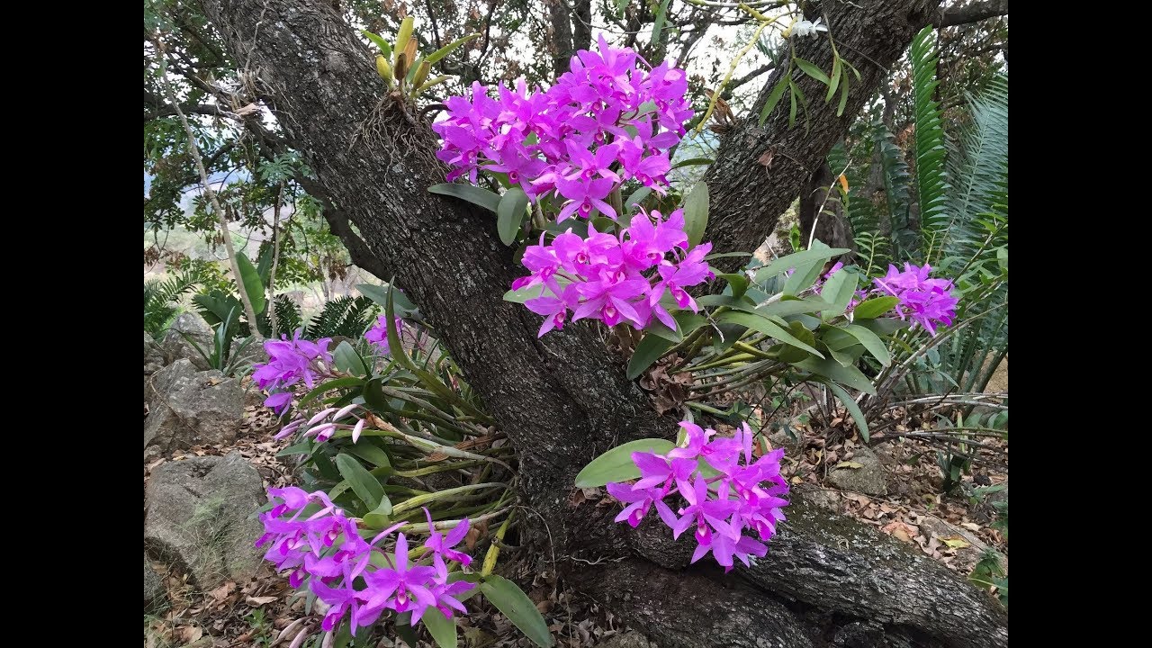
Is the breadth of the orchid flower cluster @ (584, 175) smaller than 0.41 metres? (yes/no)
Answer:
Yes.
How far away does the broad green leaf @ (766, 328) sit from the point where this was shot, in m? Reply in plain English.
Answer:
The depth of the broad green leaf @ (766, 328) is 0.920 metres.
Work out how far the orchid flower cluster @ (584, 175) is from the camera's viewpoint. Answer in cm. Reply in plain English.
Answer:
The distance between the lens and the orchid flower cluster @ (584, 175) is 92.0 centimetres.
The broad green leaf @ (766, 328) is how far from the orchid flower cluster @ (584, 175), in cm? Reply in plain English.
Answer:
The straight-line distance between the orchid flower cluster @ (584, 175) and the broad green leaf @ (766, 328) is 30.0 centimetres.
